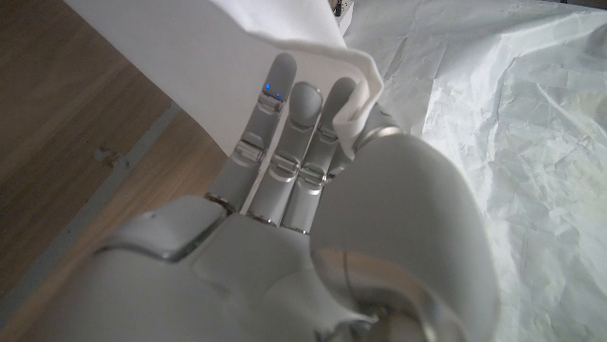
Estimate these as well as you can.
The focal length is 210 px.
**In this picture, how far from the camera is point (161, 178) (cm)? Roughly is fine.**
31cm

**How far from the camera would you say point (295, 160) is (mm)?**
110mm

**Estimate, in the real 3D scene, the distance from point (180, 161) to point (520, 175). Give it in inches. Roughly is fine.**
27in

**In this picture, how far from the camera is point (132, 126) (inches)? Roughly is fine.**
10in

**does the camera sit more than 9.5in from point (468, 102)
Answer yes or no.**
yes

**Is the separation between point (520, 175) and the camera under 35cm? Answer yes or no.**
no

